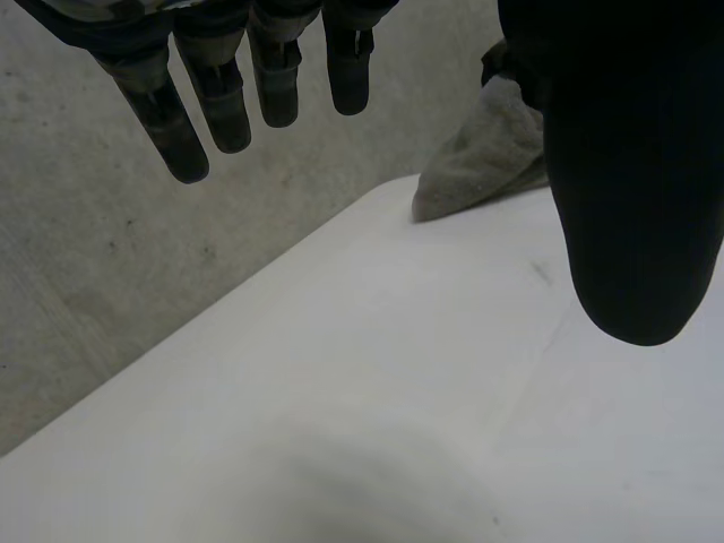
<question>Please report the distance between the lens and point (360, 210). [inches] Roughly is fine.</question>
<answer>33in.</answer>
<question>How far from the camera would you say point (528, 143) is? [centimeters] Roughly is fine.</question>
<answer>About 53cm from the camera.</answer>
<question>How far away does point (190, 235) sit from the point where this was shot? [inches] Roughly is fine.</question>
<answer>The depth is 27in.</answer>
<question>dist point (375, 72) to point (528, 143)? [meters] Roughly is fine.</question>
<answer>0.57m or so.</answer>
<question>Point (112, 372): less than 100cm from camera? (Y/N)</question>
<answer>Y.</answer>
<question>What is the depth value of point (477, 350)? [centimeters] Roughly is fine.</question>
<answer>The camera is 32cm from point (477, 350).</answer>
